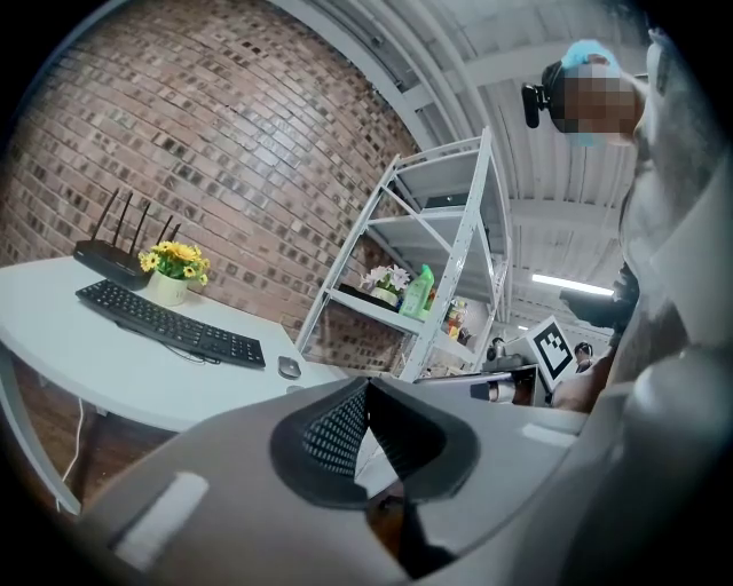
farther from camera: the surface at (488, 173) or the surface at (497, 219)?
The surface at (497, 219).
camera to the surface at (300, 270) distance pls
79.6 centimeters.
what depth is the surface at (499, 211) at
79.2 centimeters.
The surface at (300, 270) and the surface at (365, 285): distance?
32.3 centimeters.
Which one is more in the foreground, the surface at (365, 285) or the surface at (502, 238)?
The surface at (365, 285).
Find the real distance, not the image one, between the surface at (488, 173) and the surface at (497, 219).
33.1 centimeters.
